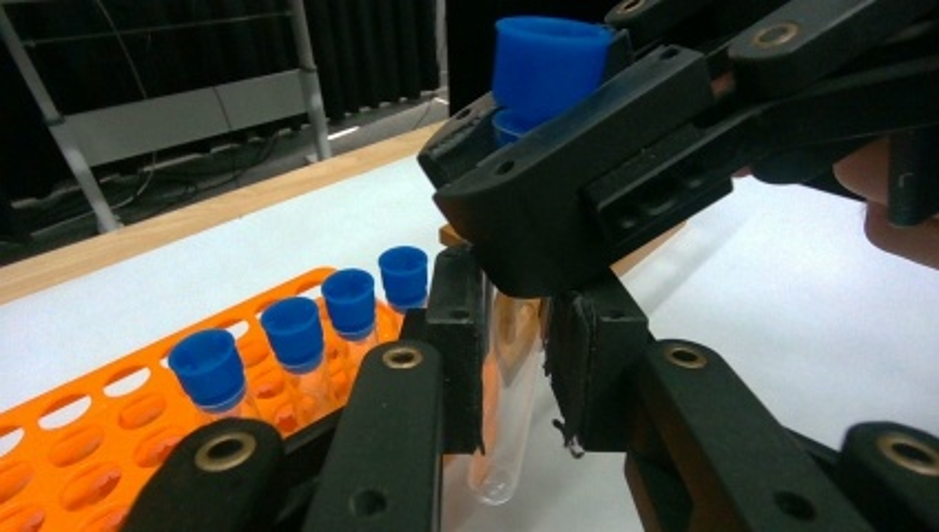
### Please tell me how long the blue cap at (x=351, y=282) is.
0.9 inches

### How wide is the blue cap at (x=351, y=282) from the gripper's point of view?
0.5 inches

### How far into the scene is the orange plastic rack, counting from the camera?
7.4 inches

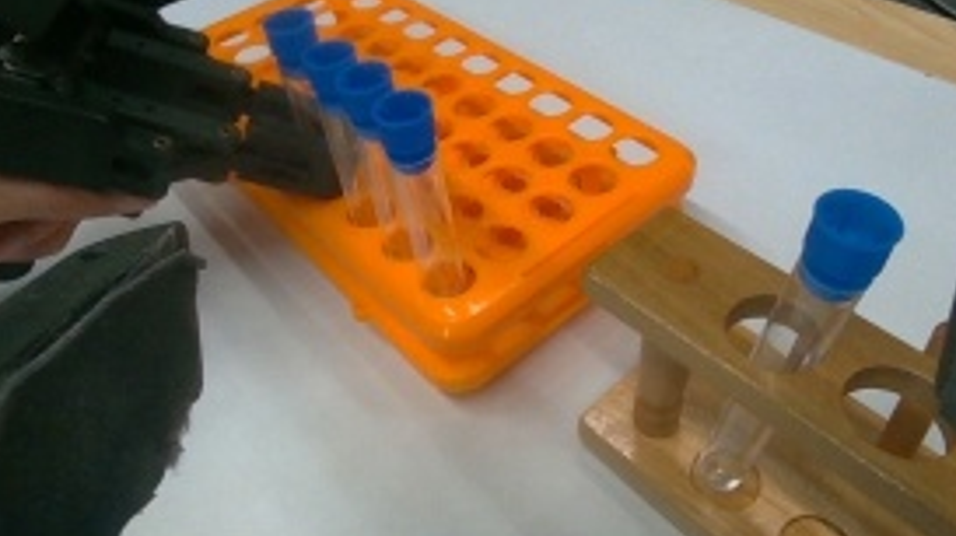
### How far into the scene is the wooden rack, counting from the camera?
8.1 inches

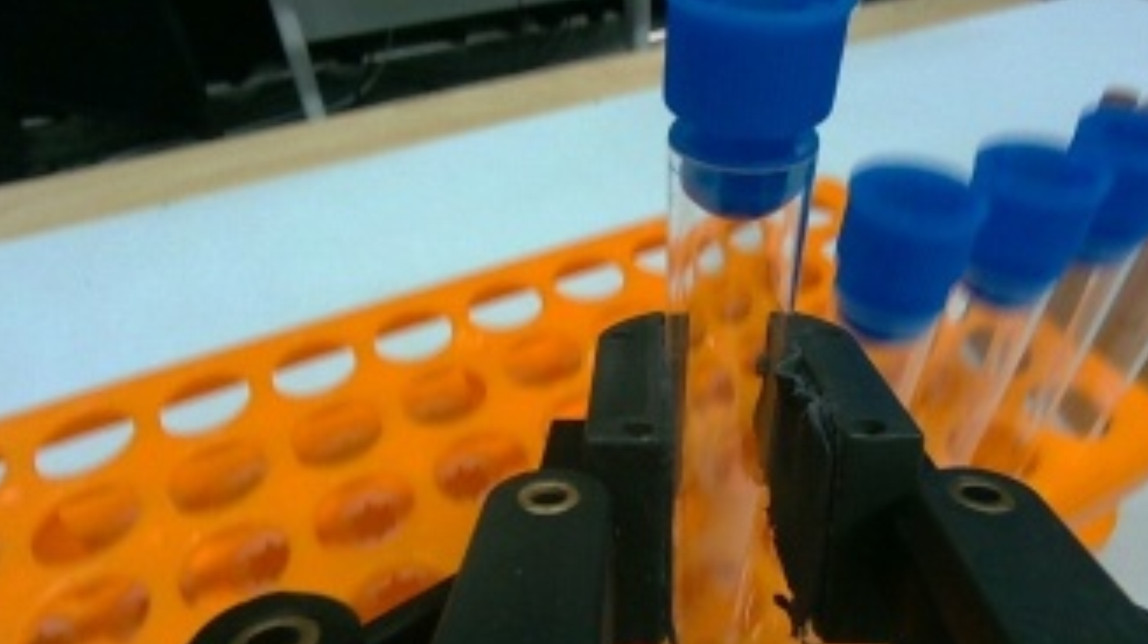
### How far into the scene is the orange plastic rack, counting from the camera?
5.8 inches

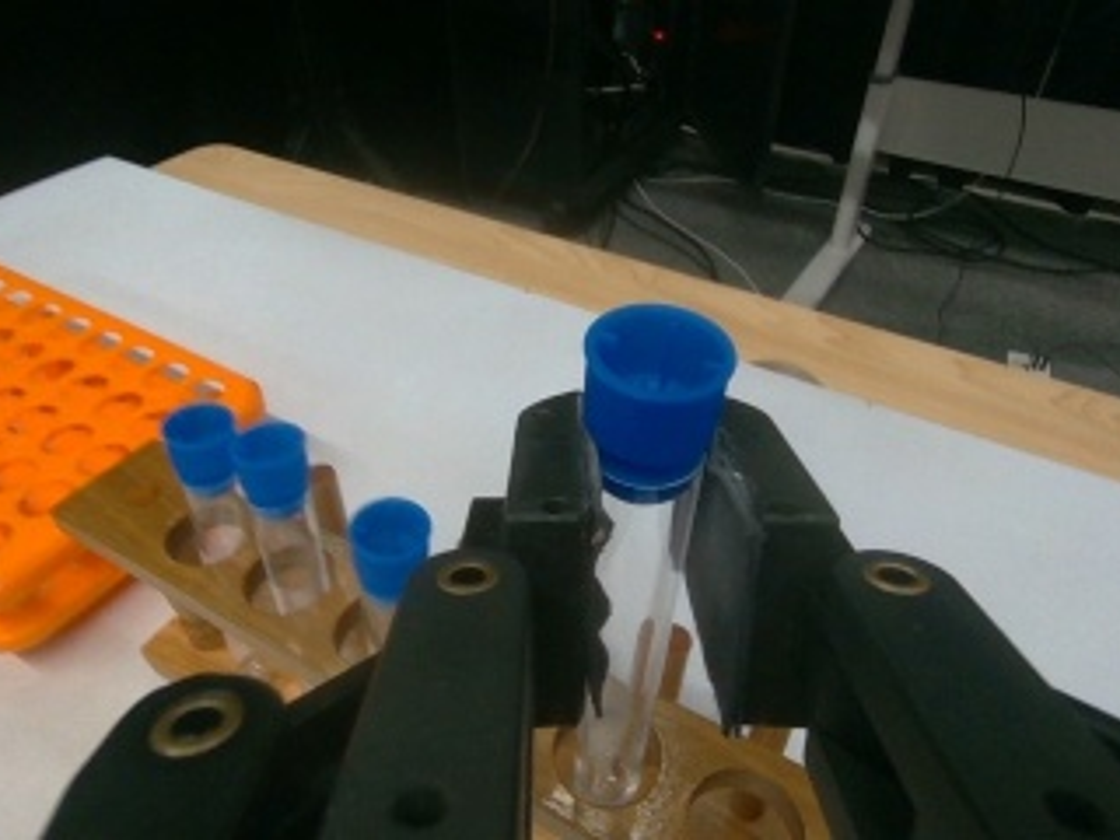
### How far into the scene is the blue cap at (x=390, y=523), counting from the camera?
6.0 inches

